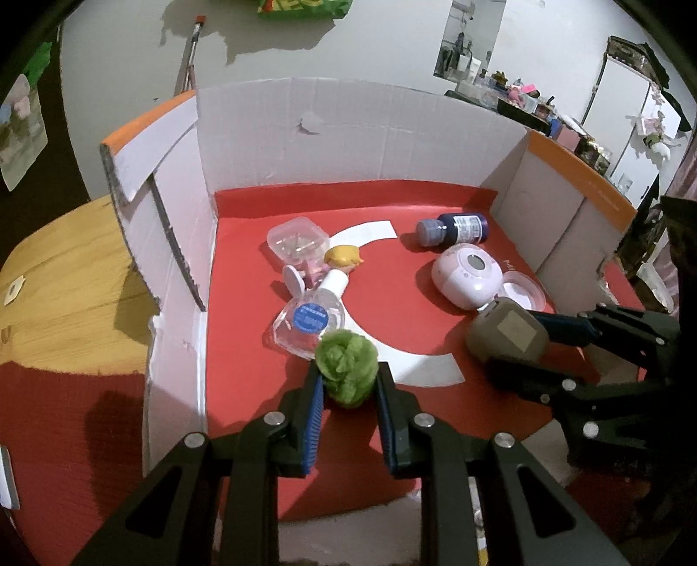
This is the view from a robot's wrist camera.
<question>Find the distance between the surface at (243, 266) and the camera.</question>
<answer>Looks like 162 mm.</answer>
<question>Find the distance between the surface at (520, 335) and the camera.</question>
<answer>Looks like 128 mm.</answer>
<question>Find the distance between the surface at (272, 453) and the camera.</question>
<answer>Looks like 69 mm.</answer>
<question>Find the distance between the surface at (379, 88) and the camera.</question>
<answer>Looks like 138 mm.</answer>
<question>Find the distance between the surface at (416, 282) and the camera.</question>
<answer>Looks like 173 mm.</answer>
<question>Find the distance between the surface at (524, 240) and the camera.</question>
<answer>Looks like 212 mm.</answer>
